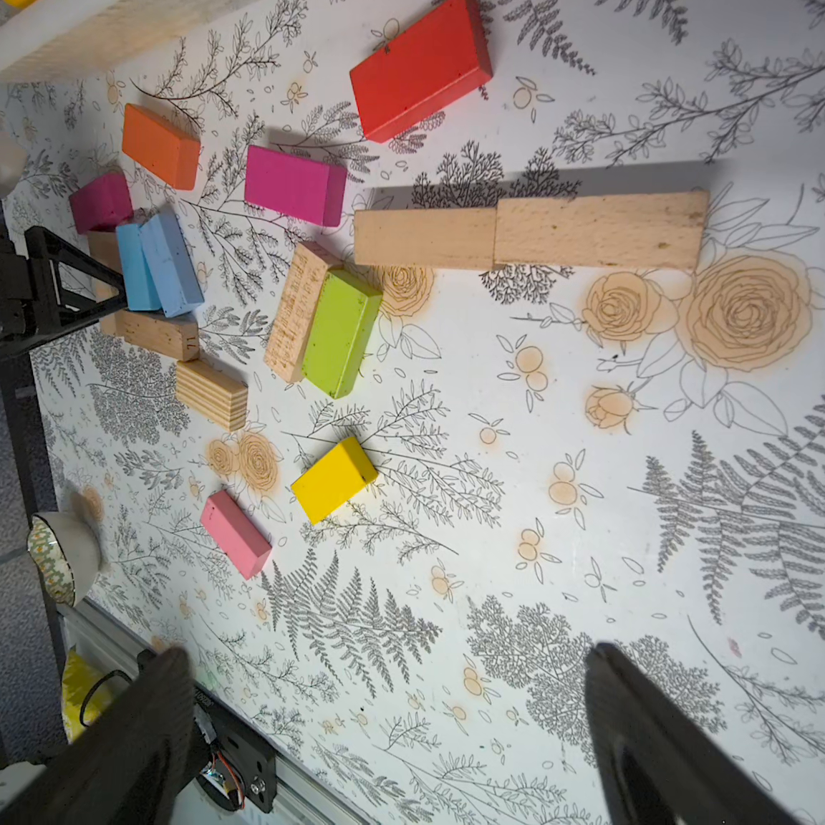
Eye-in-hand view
**What depth would a depth sensor at the camera report for the red block at pixel <431, 65>?**
About 0.204 metres.

**Give me a length estimate for the red block at pixel <431, 65>.**
Best guess, 0.062 metres.

**Which one is closer up, the plain tan block at pixel <594, 229> or the tan wood block at pixel <312, 262>?**
The plain tan block is in front.

